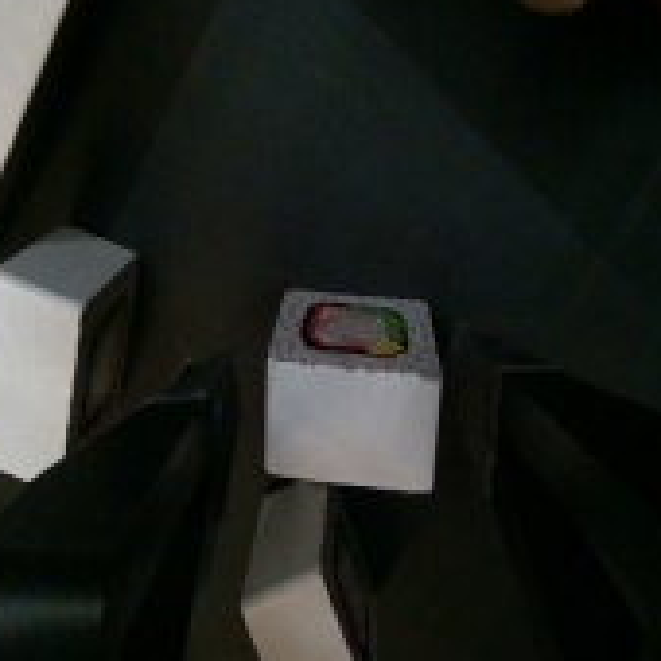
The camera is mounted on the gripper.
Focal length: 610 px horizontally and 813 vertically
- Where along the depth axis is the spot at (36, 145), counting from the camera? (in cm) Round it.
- 17 cm
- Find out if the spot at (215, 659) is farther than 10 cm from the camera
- yes
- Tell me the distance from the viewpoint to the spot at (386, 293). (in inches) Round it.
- 7 in
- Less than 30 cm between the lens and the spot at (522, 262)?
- yes
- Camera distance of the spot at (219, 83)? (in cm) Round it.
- 16 cm
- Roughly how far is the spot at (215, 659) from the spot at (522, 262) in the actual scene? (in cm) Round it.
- 13 cm
